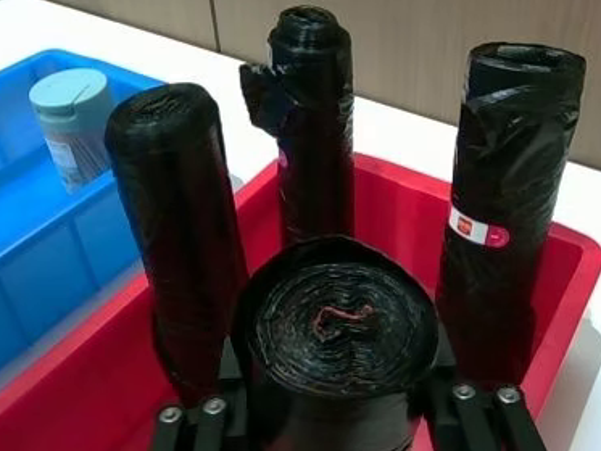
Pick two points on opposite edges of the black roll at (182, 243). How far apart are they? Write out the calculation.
True size: about 3.8 cm
Edges: (140, 253), (238, 230)
Size in pixels = sqrt((238 - 140)^2 + (253 - 230)^2) = 101 px
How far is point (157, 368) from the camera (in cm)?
30.4
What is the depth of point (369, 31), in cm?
51.4
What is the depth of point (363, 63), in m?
0.535
